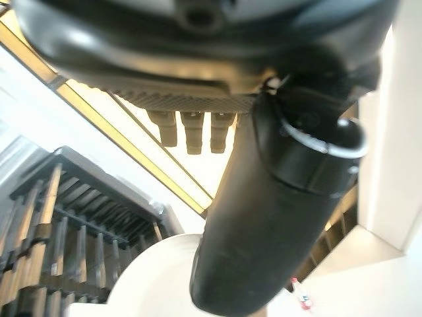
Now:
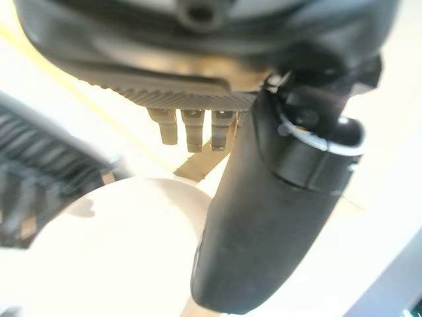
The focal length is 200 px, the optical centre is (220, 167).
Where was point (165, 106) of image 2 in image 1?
on the gripper
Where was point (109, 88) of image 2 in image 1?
on the gripper
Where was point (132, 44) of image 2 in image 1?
on the gripper
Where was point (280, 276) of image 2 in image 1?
on the gripper
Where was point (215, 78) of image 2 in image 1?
on the gripper
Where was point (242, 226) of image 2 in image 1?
on the gripper
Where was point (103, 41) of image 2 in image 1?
on the gripper
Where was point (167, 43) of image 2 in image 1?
on the gripper
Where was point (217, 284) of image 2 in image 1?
on the gripper
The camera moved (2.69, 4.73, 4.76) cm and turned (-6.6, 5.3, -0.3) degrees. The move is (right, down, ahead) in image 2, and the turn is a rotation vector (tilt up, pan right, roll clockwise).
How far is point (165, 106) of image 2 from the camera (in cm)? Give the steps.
Match in image 1: it moves with the camera, so can't triangulate
Estimated depth ~ 7.5 cm
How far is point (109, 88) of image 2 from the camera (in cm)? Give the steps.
Match in image 1: it moves with the camera, so can't triangulate
Estimated depth ~ 5.7 cm
